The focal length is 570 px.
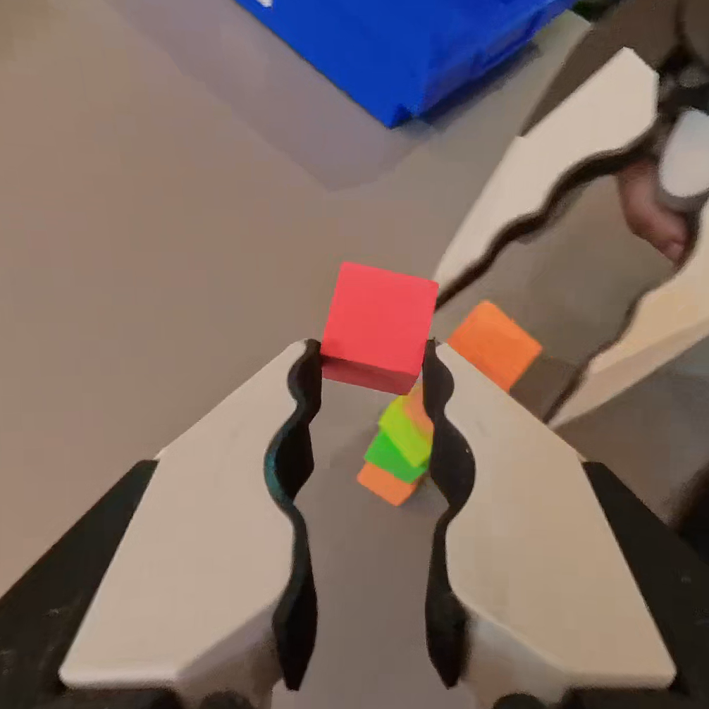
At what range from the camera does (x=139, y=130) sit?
35.6 cm

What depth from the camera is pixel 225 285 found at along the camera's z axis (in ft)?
1.05

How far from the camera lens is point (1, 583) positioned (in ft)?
0.76

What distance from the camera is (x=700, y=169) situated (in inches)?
7.79

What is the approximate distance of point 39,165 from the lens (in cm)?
33.1

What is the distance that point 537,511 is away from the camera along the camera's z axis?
0.08 metres

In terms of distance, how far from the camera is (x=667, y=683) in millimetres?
58

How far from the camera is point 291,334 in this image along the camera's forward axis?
12.32 inches
